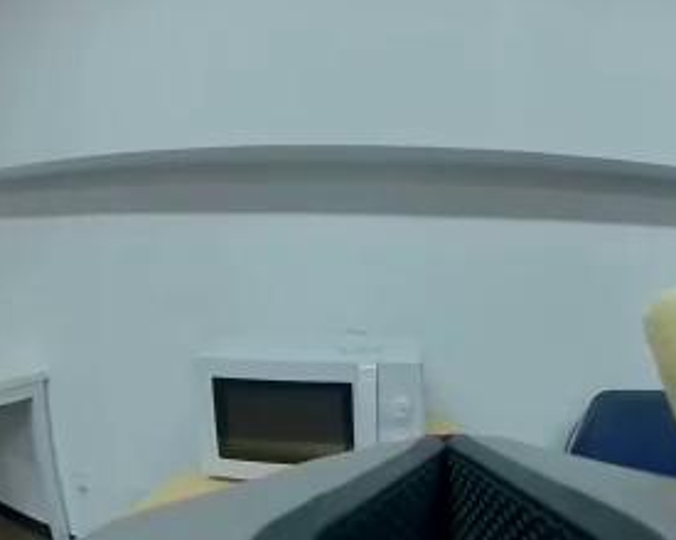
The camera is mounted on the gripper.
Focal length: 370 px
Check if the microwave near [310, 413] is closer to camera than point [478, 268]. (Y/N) Y
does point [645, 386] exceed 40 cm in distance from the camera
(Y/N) Y
